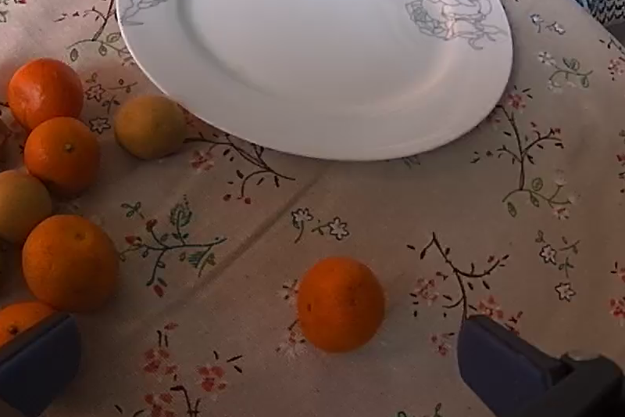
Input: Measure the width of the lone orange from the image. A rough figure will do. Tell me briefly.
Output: About 3 centimeters, judging by the image.
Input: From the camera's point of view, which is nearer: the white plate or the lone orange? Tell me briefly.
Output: Looks like the lone orange.
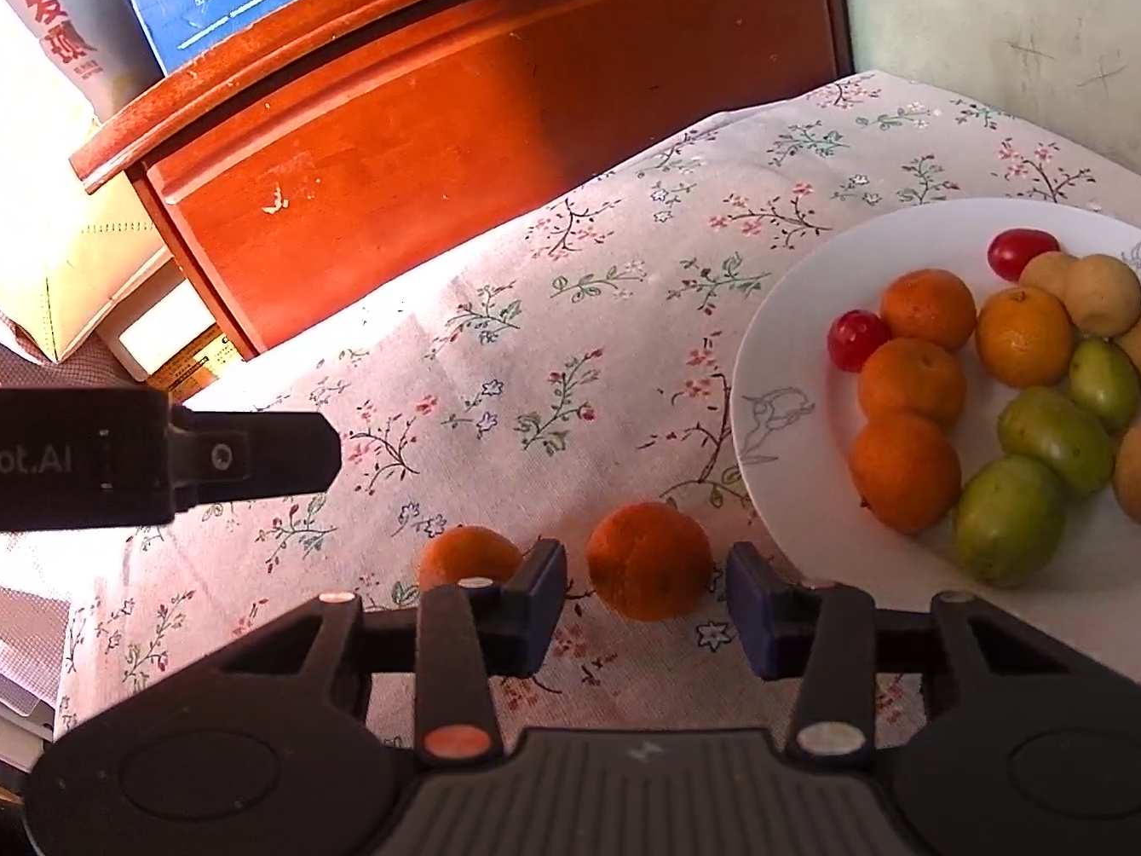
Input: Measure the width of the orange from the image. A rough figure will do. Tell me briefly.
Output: About 3 centimeters, judging by the image.
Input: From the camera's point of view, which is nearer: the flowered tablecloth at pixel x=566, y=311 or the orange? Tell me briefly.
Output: Looks like the orange.
